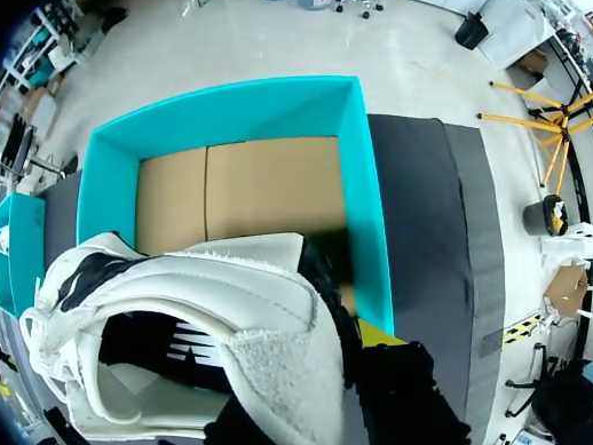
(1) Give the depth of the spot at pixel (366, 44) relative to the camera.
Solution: about 50.6 inches
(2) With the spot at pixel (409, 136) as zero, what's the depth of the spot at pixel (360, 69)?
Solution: about 35.0 inches
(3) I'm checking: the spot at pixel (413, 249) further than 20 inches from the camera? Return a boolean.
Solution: false
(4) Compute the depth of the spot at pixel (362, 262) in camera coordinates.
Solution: about 10.4 inches
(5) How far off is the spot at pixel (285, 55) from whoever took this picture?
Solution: about 50.6 inches
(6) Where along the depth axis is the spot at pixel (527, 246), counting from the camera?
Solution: about 41.2 inches
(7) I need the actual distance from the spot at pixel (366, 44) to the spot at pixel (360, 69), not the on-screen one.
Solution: about 11.6 inches
